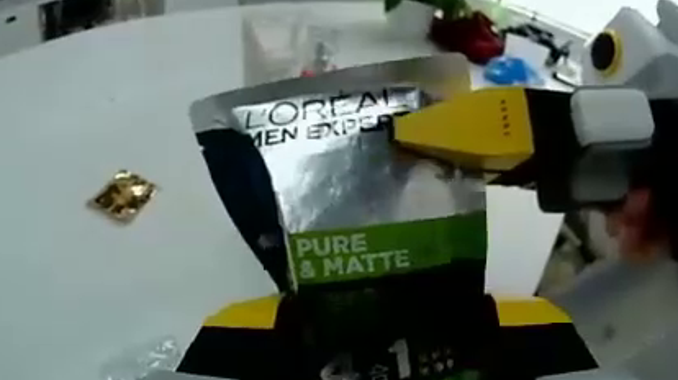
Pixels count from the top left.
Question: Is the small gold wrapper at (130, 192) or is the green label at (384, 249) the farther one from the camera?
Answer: The small gold wrapper is further away.

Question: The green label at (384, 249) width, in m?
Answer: roughly 0.017 m

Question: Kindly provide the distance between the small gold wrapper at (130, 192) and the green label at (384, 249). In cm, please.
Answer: Around 30.3 cm, point to point.

